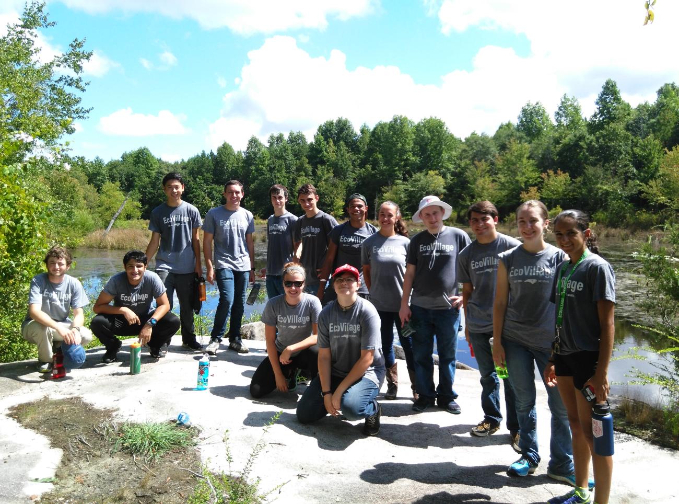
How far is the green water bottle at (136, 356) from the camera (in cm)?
491.0
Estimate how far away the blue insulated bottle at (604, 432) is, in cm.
250.8
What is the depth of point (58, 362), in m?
4.83
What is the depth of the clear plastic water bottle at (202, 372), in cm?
452.0
